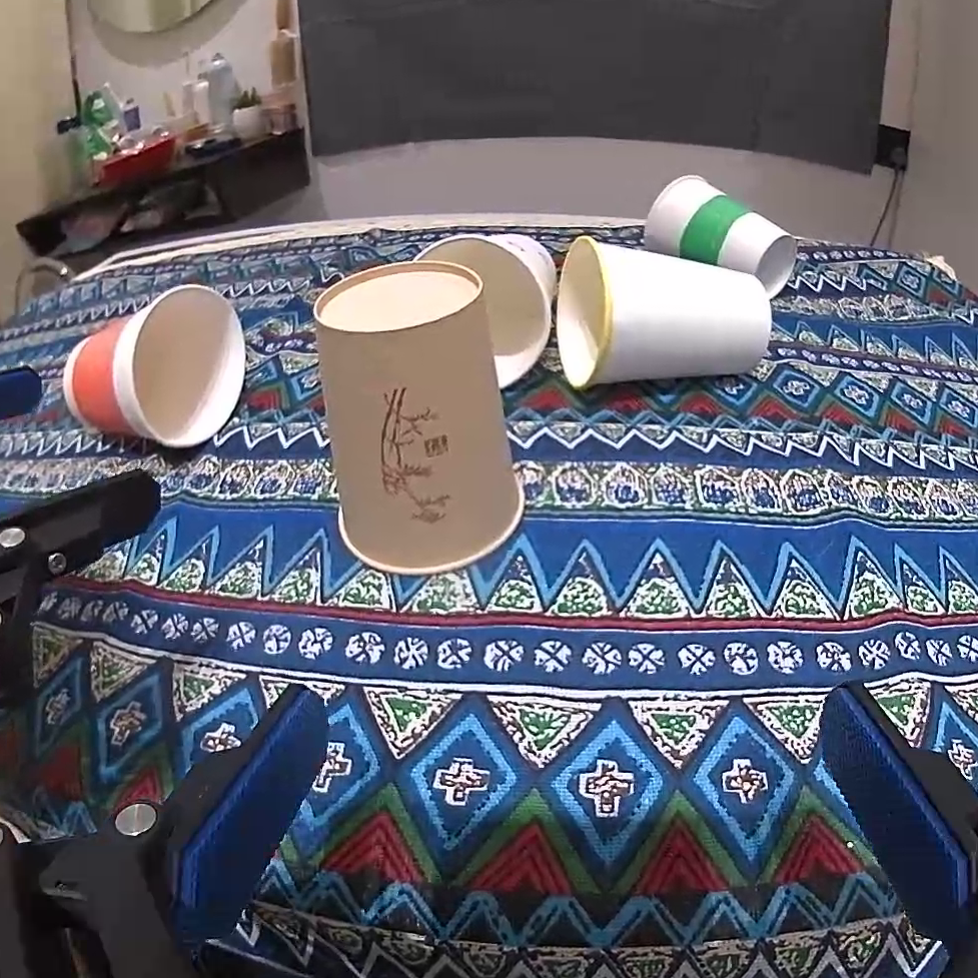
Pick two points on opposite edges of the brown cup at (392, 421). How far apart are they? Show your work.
True size ≈ 5.4 cm
Edges: (329, 430), (502, 406)
Size in the image = √((502 − 329)² + (430 − 406)²) = 175 px
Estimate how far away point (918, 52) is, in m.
0.790
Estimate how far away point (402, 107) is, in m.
1.006
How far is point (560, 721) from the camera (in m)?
0.165
